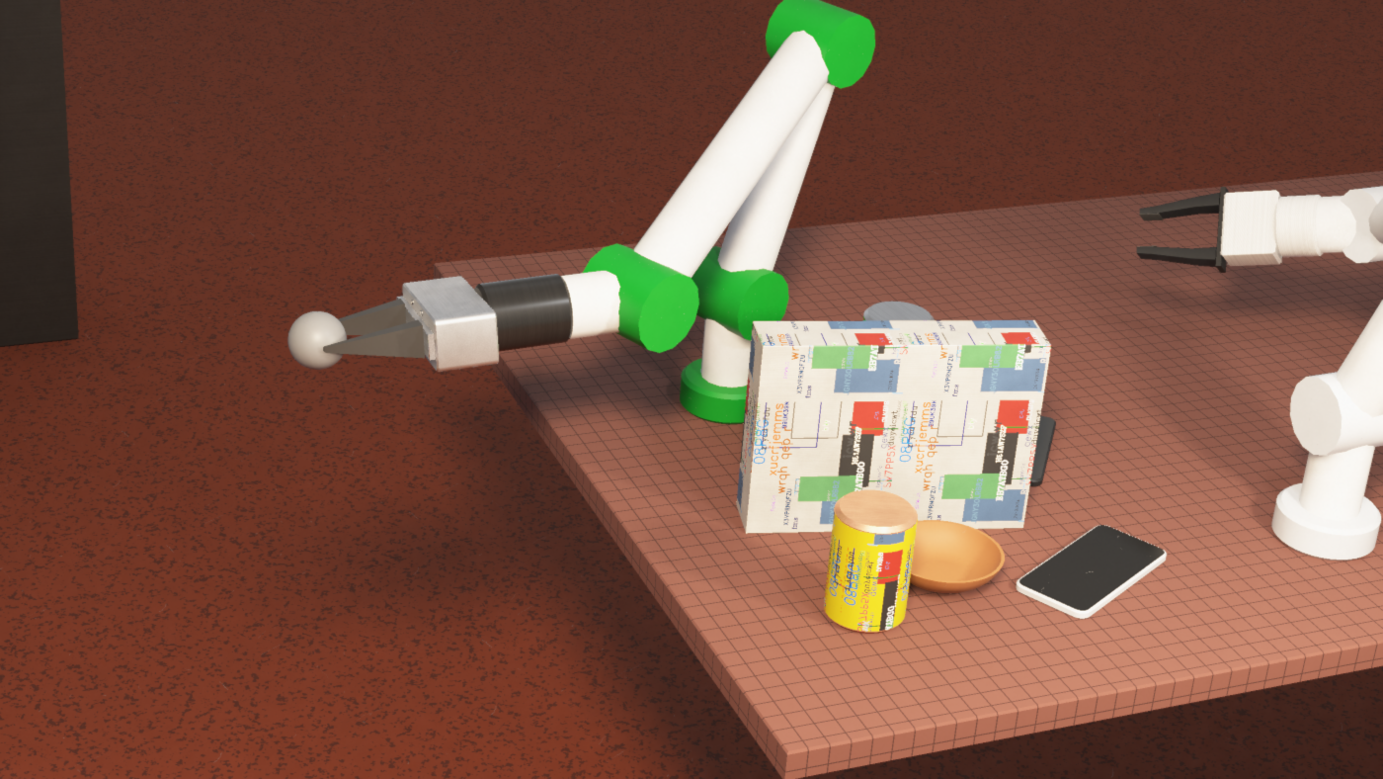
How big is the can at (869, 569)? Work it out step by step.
Physical span ≈ 12.6 cm
Opposite edges: (862, 632), (878, 490)
Span in pixels = √((878 − 862)² + (632 − 490)²) = 143 px
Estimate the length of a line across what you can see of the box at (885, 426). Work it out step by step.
Physical span ≈ 28.2 cm
Opposite edges: (742, 427), (1038, 425)
Span in pixels = √((1038 − 742)² + (427 − 425)²) = 296 px
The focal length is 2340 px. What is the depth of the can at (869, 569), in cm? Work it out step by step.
Distance = focal length × physical span / span in pixels = 2340 × 12.6 / 143 = 206.2 cm
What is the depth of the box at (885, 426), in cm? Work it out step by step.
Distance = focal length × physical span / span in pixels = 2340 × 28.2 / 296 = 222.9 cm
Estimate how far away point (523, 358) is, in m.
2.53
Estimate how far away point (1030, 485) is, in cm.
234.8
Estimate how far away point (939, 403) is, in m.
2.19
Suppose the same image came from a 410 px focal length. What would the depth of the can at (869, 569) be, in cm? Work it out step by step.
Distance = focal length × physical span / span in pixels = 410 × 12.6 / 143 = 36.1 cm
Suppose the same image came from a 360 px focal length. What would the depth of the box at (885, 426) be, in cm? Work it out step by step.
Distance = focal length × physical span / span in pixels = 360 × 28.2 / 296 = 34.3 cm
